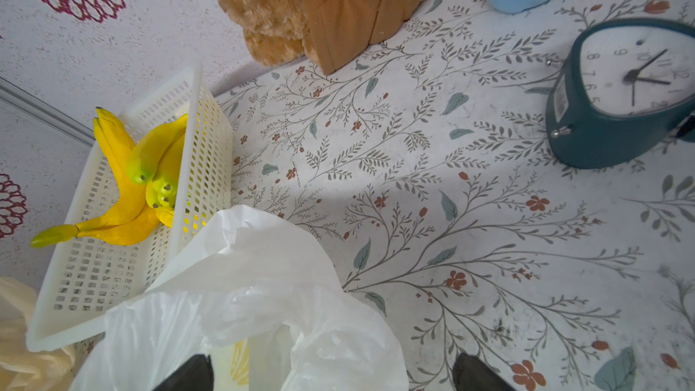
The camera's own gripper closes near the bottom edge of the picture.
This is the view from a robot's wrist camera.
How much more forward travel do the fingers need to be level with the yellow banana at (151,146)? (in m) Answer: 0.301m from the fingertips.
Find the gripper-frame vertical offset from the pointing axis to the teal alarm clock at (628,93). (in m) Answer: Move the gripper 0.084m up.
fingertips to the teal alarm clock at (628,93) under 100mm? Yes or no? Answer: no
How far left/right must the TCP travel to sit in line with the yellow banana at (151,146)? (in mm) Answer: 258mm to the left, more or less.
